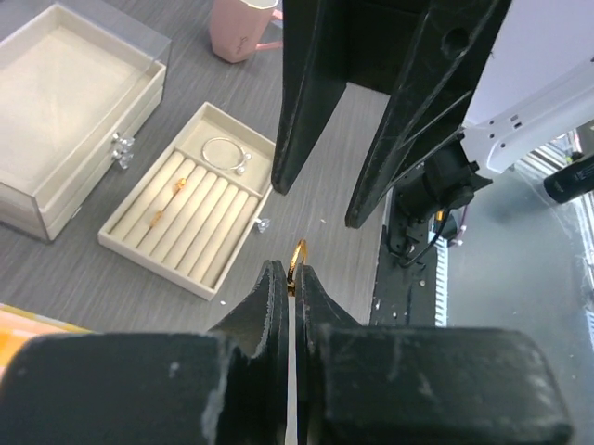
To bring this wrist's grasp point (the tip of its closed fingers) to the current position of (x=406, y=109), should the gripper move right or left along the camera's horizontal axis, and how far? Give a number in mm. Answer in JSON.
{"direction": "right", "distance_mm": 44}

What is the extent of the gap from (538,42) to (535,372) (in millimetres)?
802

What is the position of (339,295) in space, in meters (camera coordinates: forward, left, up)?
(0.478, -0.054, -0.093)

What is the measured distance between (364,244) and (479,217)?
0.935 feet

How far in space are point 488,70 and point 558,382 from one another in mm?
568

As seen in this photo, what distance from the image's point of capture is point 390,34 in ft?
0.517

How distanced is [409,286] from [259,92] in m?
0.377

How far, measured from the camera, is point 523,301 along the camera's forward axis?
0.630 m

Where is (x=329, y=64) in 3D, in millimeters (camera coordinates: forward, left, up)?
(163, -14, 72)

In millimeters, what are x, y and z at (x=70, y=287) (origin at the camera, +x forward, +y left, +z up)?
(352, 222, -62)

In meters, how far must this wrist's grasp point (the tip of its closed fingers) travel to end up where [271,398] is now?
0.092

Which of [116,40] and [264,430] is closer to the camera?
[264,430]

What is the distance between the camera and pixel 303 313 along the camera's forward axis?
9.1 cm

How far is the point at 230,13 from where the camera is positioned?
491 millimetres

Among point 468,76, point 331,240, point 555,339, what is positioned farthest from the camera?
point 555,339

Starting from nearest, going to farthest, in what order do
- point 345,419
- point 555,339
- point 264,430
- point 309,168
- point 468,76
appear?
point 345,419
point 264,430
point 468,76
point 309,168
point 555,339

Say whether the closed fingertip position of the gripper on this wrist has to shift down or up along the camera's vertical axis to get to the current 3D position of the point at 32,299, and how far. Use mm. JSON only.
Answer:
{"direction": "down", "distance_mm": 52}

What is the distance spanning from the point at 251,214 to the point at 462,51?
353mm

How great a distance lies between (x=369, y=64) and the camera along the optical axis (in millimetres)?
176

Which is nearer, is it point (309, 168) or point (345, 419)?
point (345, 419)

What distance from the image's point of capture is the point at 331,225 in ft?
1.709

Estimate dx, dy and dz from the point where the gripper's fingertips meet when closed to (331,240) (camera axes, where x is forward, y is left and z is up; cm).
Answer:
(36.1, -5.1, -0.4)

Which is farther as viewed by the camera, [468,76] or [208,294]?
[208,294]

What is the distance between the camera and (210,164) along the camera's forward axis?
46.9cm

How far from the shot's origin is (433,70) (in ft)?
0.426

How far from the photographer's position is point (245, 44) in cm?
53.2

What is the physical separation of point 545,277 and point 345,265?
1.465 feet
